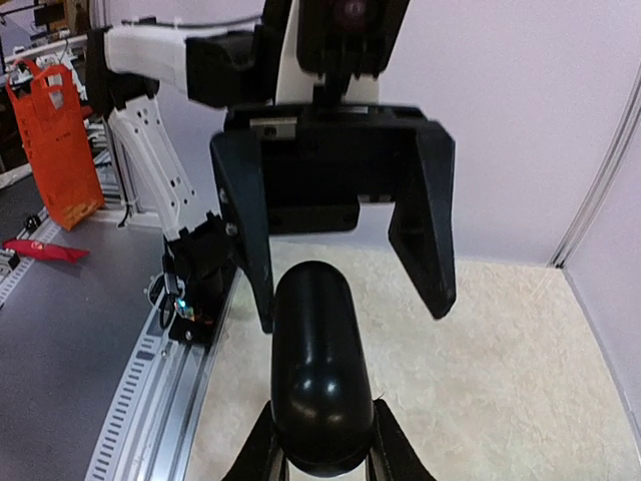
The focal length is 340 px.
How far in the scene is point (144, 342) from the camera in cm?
45.6

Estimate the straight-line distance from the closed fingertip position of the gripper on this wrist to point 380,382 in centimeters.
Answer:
39.4

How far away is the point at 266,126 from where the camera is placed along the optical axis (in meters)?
0.15

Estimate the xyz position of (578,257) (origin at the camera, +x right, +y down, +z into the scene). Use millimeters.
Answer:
(604, 42, 647)

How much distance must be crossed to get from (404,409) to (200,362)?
292 millimetres

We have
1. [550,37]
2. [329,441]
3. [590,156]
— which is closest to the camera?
[329,441]

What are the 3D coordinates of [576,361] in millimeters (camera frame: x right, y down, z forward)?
(463, 222, 475)

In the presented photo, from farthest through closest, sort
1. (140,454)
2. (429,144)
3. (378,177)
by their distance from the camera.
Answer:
(140,454)
(378,177)
(429,144)

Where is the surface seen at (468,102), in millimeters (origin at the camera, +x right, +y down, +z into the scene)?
(250, -233, 515)

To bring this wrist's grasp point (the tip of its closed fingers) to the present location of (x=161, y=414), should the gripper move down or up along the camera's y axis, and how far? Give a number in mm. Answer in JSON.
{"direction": "down", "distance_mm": 178}

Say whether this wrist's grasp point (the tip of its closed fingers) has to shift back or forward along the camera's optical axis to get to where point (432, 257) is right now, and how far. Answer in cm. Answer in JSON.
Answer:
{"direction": "forward", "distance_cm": 3.4}

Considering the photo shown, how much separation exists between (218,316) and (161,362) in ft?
0.38

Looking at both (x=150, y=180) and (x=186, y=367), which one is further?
(x=186, y=367)

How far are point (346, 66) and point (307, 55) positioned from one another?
0.02m

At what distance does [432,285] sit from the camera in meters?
0.13

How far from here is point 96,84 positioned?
328 millimetres

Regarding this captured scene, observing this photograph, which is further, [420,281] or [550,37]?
[550,37]

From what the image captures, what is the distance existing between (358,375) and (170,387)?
0.43 metres

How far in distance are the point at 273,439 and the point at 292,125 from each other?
0.422 ft

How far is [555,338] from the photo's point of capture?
0.52 meters

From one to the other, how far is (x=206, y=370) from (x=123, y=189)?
45.5 centimetres

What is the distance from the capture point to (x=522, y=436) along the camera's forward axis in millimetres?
378

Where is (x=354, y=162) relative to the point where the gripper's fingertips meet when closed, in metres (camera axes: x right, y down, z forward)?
(0.014, -0.089, 0.066)

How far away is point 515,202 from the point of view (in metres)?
0.63

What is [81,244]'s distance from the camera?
60.2 cm

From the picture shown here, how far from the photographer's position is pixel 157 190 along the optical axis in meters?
0.41

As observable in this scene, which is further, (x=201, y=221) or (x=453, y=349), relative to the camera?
(x=453, y=349)
